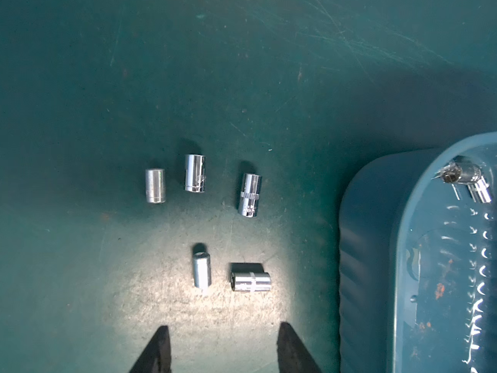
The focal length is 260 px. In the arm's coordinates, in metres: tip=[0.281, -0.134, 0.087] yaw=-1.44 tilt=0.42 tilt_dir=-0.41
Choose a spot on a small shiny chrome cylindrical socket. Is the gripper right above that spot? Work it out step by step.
Small shiny chrome cylindrical socket: pixel (194, 160)
Going straight down, the gripper lands at: (200, 241)
Error right in the image ≈ -0.004 m
Error up in the image ≈ 0.050 m
Image right, in the arm's axes = (cos(yaw), sin(yaw)) = (cos(-1.44), sin(-1.44)) = (0.130, -0.991)
Image up, in the arm's axes = (-sin(yaw), cos(yaw)) = (0.991, 0.130)
Move = error right × image right + error up × image up = -0.004 × (0.130, -0.991) + 0.050 × (0.991, 0.130) = (0.049, 0.010) m
Goal = tip + move = (0.281, -0.134) + (0.049, 0.010) = (0.330, -0.124) m
Distance to move = √(0.049² + 0.010²) = 0.050 m
Lined up (within 0.02 m)? 0.050 ≥ 0.02, so no
